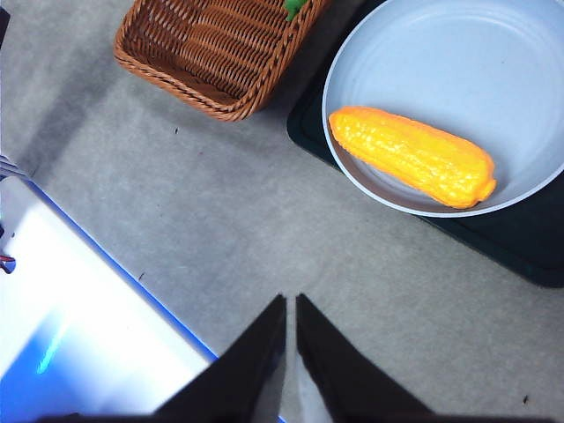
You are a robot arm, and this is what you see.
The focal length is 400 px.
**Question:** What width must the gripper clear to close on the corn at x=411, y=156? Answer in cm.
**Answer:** 5 centimetres

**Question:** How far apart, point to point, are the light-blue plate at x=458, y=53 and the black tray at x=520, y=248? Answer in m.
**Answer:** 0.17 metres

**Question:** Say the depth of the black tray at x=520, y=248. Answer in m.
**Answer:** 0.29 metres

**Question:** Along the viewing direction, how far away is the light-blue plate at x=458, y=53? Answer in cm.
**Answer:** 33 centimetres

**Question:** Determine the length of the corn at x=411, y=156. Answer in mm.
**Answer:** 136 millimetres

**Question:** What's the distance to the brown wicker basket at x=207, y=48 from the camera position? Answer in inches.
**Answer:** 17 inches

